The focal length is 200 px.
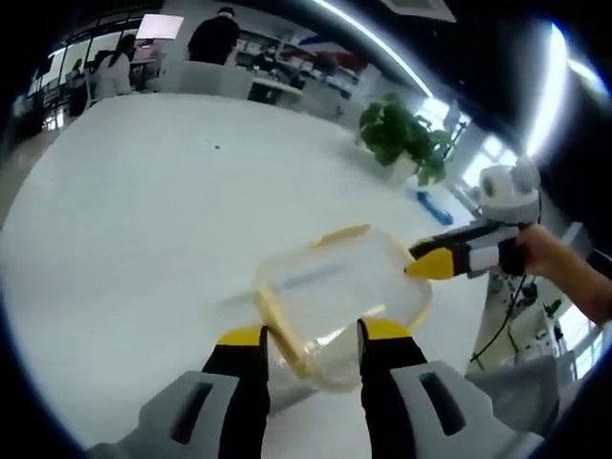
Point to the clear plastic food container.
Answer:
(330, 292)

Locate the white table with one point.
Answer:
(134, 210)

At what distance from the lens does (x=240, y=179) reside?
31.0 centimetres

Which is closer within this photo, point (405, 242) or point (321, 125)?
point (405, 242)

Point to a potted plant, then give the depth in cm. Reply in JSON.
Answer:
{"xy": [406, 143], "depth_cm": 55.4}

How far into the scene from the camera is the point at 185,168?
0.892 feet

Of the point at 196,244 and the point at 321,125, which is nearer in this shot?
the point at 196,244

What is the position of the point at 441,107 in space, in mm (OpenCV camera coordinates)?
(3324, -3180, 3689)

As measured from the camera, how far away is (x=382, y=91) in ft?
14.486

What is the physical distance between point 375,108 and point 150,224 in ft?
2.265

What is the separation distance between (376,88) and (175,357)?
245.93 inches

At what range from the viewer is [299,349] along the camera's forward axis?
0.103 metres

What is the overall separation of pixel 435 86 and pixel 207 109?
5.655 meters

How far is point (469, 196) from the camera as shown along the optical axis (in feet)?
10.084

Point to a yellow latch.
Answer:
(339,237)

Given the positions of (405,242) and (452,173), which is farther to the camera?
(452,173)

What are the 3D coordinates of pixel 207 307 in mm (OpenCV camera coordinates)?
(-92, 68, 156)

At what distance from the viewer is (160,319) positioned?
0.408ft

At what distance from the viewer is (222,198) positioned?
261 mm

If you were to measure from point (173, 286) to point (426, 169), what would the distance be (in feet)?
2.548

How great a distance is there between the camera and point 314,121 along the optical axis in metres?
0.949
